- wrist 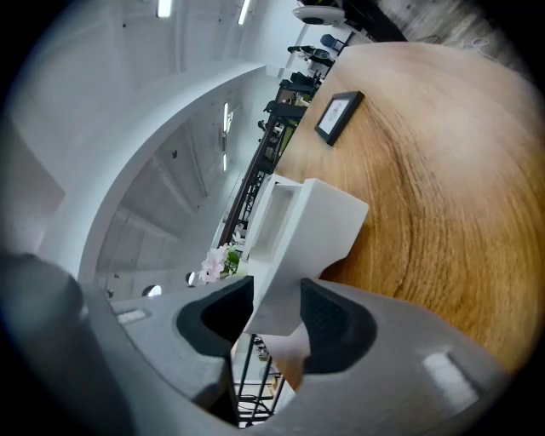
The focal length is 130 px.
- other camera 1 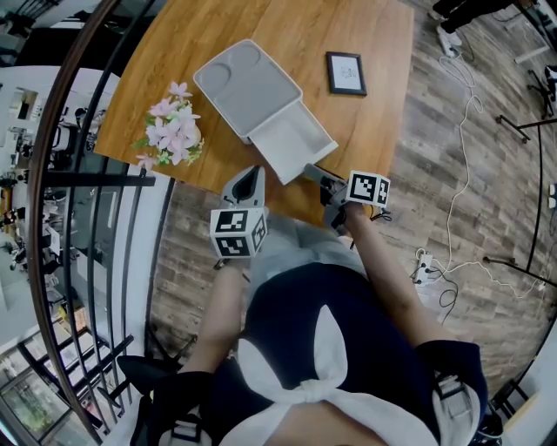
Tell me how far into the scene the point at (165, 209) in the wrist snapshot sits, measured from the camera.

About 287 cm.

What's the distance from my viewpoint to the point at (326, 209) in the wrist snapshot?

About 10 cm.

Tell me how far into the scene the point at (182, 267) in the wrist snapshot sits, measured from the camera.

About 384 cm.

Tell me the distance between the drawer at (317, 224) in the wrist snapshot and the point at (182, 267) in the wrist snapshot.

About 536 cm.

